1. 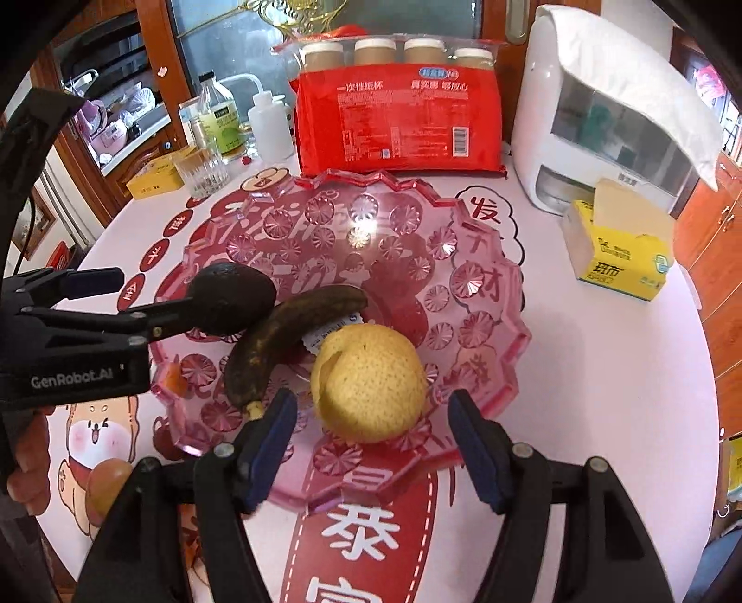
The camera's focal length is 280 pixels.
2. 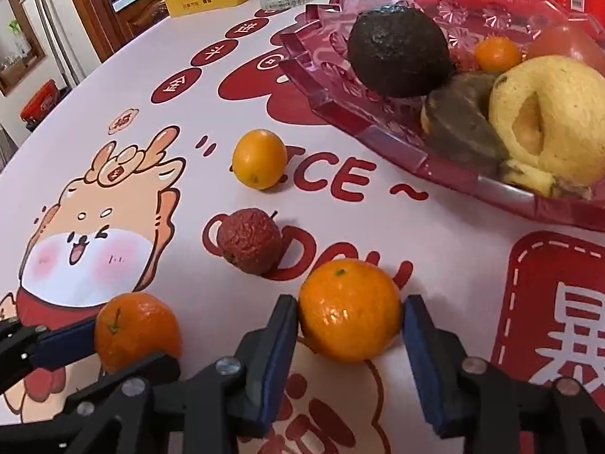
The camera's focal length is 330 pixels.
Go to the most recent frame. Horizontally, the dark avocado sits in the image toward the right.
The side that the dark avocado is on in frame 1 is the left.
